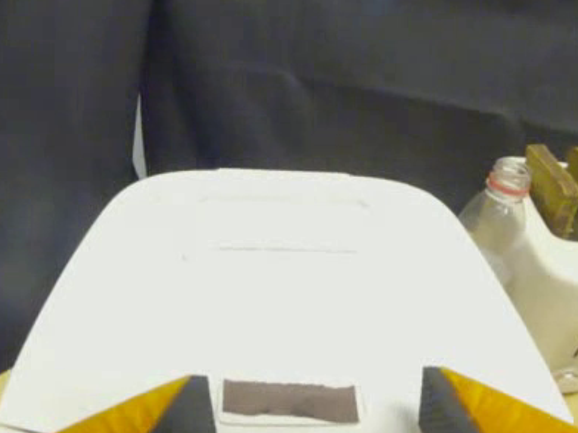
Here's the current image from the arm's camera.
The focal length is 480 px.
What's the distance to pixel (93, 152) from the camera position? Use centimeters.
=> 69.9 centimeters
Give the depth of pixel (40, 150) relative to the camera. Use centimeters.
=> 61.3 centimeters
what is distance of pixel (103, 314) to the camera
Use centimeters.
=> 18.6 centimeters
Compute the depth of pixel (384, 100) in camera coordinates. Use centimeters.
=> 59.1 centimeters
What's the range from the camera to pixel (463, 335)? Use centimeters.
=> 18.2 centimeters
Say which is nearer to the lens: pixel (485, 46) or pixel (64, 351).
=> pixel (64, 351)
